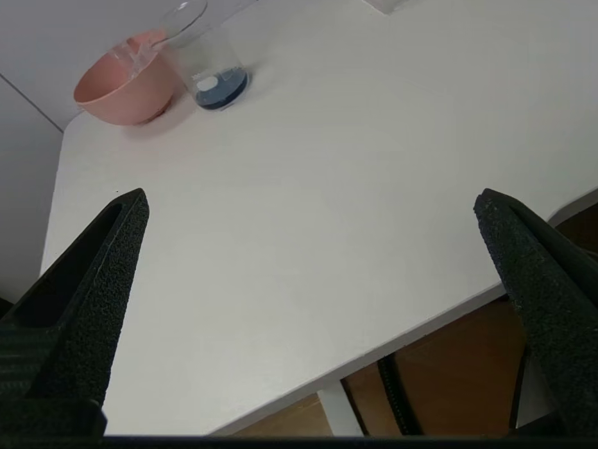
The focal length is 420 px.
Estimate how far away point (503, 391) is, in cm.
85.1
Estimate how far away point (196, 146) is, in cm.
49.4
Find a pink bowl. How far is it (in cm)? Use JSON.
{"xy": [126, 103], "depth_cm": 52.6}
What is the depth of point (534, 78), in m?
0.338
